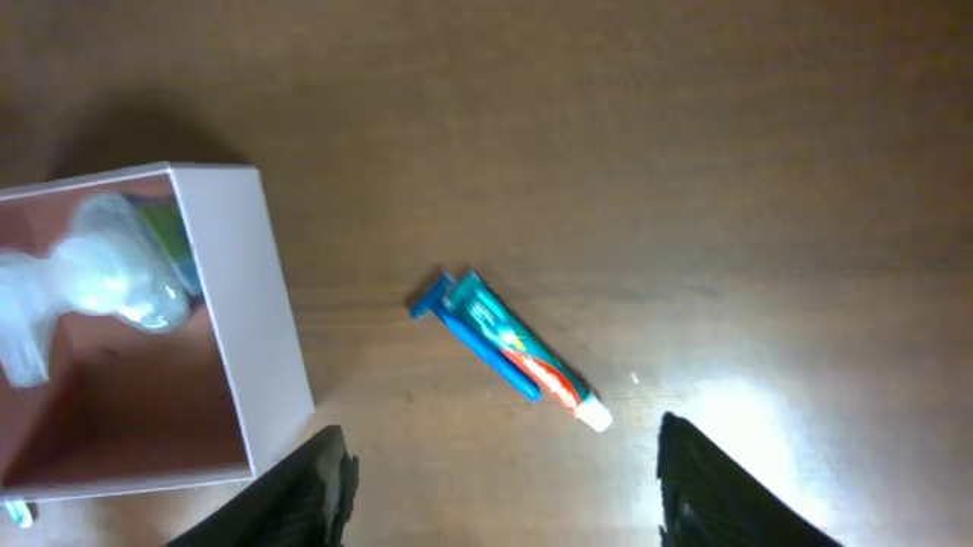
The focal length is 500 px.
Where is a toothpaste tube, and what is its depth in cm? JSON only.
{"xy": [475, 304], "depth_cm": 35.5}
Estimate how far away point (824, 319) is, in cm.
34.9
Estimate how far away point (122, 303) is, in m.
0.249
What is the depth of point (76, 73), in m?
0.355
